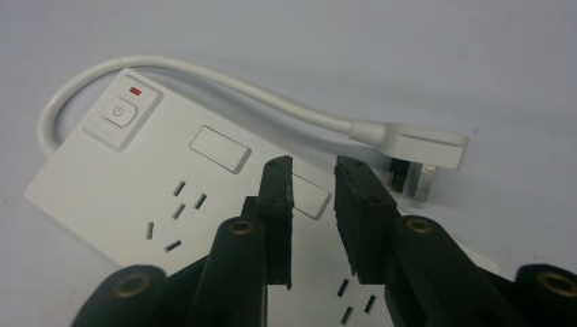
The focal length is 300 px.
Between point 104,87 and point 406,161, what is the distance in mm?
189

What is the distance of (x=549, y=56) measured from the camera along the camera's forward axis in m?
0.18

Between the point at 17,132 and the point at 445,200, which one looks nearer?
the point at 445,200

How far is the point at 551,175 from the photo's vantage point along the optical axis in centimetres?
15.6

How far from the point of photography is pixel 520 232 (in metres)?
0.15

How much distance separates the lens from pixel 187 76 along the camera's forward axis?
189 millimetres

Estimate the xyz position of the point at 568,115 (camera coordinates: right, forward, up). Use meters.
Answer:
(0.157, 0.165, 0.027)

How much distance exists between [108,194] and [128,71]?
69mm

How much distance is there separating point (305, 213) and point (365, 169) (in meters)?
0.05

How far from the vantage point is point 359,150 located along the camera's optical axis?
0.550 ft

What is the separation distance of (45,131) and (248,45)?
133 mm

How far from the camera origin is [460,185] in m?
0.16

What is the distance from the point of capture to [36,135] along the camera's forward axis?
0.606ft

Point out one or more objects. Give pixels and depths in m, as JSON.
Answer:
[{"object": "power button", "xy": [119, 112], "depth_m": 0.155}, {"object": "white plug", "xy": [427, 146], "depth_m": 0.131}]

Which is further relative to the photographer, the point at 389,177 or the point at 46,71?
the point at 46,71

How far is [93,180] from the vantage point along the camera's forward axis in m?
0.15

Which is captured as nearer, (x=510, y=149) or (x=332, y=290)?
(x=332, y=290)

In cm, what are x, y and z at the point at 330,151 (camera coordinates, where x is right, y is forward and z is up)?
(2.4, 16.9, 0.6)
